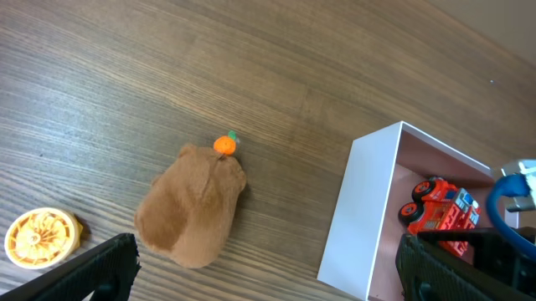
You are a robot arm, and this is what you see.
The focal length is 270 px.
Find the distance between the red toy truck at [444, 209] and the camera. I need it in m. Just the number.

0.34

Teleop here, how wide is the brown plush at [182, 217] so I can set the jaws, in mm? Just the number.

76

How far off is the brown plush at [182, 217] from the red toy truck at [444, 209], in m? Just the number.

0.31

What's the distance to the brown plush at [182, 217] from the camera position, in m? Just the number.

0.22

